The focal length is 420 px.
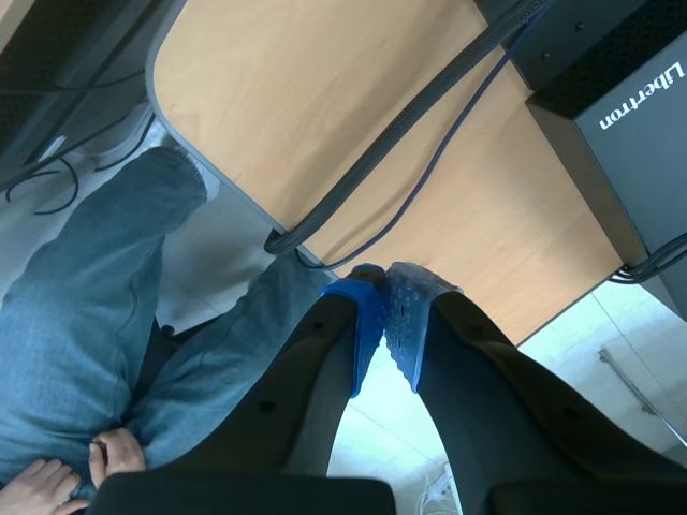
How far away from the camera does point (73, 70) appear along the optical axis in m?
0.47

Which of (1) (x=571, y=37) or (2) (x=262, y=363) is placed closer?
(1) (x=571, y=37)

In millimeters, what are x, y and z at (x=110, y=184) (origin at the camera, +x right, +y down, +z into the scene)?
(-475, -164, 842)

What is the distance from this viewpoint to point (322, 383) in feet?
0.26

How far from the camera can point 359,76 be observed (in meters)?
0.33

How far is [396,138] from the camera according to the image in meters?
0.33

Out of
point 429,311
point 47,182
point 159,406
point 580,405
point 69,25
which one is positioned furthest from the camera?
point 47,182

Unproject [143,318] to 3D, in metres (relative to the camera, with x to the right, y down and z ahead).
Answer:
(-0.395, 0.102, 0.817)

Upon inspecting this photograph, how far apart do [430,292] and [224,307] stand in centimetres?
129.8

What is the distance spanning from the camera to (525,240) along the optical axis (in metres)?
0.42

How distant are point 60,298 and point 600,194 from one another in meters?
0.75

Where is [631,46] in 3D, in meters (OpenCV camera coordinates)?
(0.201, -0.155, 0.295)

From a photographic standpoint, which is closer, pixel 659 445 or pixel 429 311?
pixel 429 311

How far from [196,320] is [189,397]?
61.1cm

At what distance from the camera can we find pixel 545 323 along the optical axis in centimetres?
47.1

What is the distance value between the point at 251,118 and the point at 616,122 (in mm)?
271

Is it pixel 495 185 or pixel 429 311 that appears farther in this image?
pixel 495 185

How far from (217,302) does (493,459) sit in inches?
51.92

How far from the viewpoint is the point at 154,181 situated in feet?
2.89

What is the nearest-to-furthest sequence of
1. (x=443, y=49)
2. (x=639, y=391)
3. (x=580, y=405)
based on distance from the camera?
1. (x=580, y=405)
2. (x=443, y=49)
3. (x=639, y=391)

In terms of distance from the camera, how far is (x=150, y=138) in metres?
1.06

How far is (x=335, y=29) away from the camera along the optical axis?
0.31 metres

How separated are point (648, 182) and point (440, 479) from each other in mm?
1845
